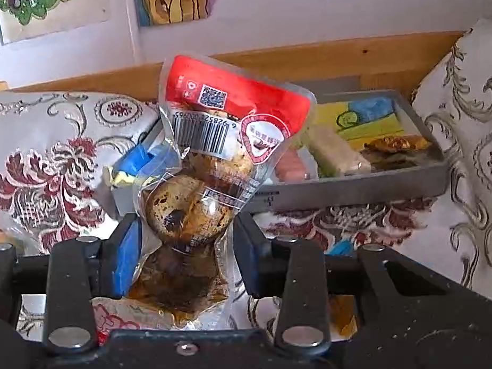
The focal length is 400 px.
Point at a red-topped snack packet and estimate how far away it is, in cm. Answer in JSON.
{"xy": [231, 123], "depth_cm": 13.8}
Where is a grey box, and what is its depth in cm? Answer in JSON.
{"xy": [429, 179], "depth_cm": 33.2}
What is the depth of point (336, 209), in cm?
36.0
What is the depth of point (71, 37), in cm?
73.2
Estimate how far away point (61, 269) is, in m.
0.078
